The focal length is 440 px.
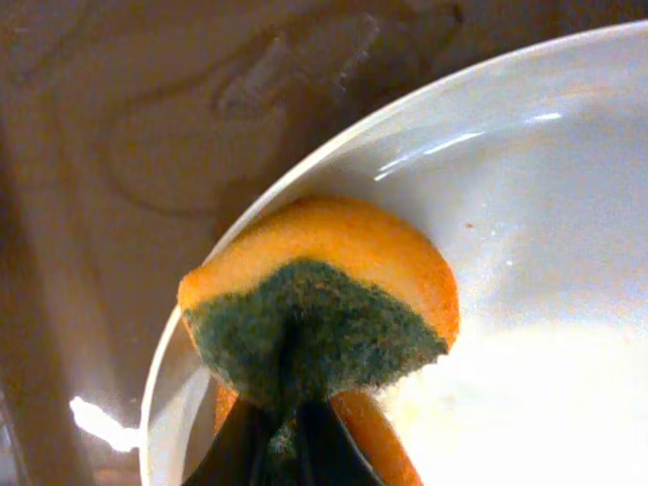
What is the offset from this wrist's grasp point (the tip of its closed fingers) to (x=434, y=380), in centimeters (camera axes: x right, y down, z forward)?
(3.5, -0.1, 1.3)

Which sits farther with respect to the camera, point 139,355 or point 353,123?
point 139,355

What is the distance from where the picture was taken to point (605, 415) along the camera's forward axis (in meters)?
0.111

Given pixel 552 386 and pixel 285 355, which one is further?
pixel 552 386

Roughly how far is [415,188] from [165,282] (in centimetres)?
6.2

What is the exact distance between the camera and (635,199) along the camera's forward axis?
0.094 m

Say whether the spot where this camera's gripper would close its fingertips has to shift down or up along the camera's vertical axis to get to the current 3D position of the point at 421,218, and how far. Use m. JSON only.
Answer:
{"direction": "up", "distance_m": 0.039}

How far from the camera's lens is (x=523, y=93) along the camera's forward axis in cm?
8.5

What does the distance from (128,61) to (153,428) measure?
0.087 metres

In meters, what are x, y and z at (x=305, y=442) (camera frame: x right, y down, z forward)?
(-0.003, 0.029, 0.064)

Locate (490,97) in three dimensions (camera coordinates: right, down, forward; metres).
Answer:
(0.031, -0.027, 0.085)

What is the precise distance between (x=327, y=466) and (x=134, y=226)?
0.070m

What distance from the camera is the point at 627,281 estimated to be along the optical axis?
0.325ft

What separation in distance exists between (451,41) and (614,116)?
0.035 meters

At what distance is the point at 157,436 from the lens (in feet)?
0.350

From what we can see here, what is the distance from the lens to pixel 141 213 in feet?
0.324

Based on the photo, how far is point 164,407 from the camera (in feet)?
0.342

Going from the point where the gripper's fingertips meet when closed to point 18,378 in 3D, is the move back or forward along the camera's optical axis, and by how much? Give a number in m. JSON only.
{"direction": "forward", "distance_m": 0.021}

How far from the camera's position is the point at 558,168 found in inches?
3.59

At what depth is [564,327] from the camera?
10.2 centimetres

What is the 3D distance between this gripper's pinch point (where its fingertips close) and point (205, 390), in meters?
0.022

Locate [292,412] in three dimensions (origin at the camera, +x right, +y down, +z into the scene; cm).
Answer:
(-0.5, 2.8, 7.3)

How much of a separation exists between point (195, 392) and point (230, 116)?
0.214 ft

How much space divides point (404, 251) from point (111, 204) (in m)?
0.067

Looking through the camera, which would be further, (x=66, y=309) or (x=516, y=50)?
(x=66, y=309)
